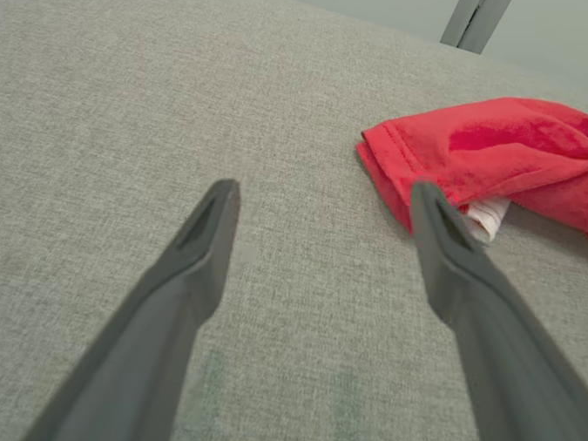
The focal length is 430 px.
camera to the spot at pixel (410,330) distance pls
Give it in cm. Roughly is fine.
17cm
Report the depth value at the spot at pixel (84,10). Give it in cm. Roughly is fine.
28cm
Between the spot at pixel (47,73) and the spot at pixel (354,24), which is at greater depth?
the spot at pixel (354,24)
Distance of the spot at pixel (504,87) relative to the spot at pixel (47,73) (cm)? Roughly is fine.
33cm
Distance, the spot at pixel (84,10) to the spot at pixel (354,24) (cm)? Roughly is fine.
22cm
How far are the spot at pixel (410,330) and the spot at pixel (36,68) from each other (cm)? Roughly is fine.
23cm
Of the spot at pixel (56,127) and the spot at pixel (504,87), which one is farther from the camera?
the spot at pixel (504,87)
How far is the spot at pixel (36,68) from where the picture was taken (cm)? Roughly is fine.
23cm
